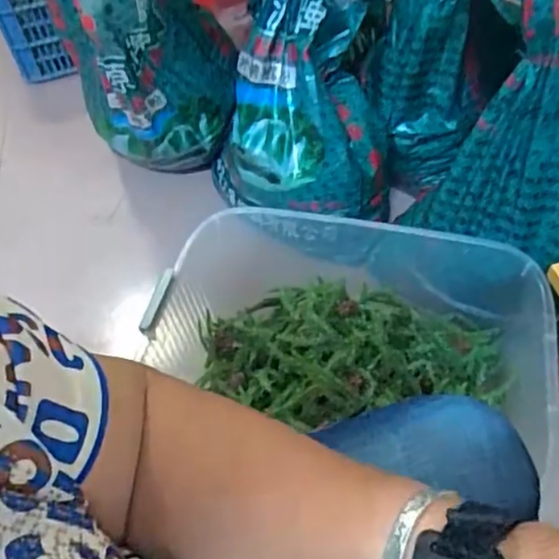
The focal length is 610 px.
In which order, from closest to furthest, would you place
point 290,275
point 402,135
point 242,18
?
point 402,135 < point 290,275 < point 242,18

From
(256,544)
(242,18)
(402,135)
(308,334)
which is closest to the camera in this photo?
(256,544)

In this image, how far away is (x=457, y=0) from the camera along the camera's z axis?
0.80m

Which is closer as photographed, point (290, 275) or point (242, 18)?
point (290, 275)

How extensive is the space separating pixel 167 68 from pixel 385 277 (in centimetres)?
49.1

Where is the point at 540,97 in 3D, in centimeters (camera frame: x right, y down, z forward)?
(27.5, -19.2, 62.1)

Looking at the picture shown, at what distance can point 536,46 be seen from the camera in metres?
0.58

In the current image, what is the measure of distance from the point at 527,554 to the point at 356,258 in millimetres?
804

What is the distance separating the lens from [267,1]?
33.55 inches

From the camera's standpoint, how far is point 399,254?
98.0cm

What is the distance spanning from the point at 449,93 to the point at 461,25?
0.12m

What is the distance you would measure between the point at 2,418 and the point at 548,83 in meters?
0.59

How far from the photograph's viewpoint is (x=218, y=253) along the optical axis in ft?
3.71

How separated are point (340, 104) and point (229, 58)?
23.0cm

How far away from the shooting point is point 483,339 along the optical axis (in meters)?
0.84

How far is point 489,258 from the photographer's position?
2.560 feet

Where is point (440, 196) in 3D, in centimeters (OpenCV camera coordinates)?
(20.7, -10.7, 77.3)

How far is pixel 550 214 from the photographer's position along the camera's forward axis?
714mm

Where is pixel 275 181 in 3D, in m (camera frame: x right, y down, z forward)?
(-0.006, -0.155, 0.955)

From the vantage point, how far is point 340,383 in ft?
2.42

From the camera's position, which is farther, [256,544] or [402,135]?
[402,135]

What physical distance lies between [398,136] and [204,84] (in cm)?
33.5

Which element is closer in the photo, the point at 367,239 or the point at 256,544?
the point at 256,544
